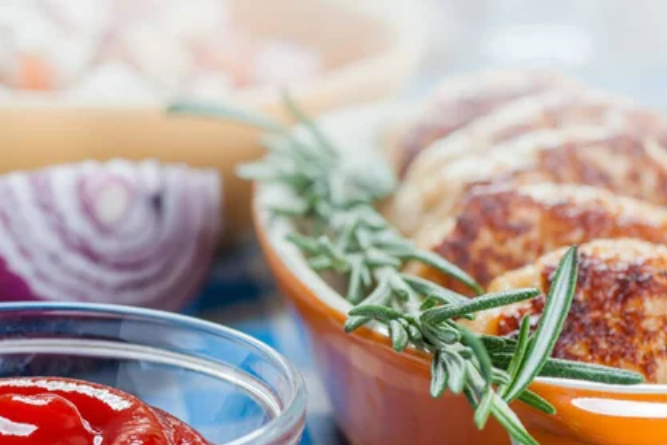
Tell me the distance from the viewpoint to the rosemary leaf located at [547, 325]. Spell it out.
Twelve inches
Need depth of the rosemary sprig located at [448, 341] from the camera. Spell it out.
Twelve inches
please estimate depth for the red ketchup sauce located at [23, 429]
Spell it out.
Eleven inches
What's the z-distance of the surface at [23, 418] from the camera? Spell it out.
Eleven inches
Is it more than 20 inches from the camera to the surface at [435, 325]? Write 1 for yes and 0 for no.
0
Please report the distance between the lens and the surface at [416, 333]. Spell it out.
Twelve inches
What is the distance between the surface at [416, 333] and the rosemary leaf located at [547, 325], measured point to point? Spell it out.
One inch
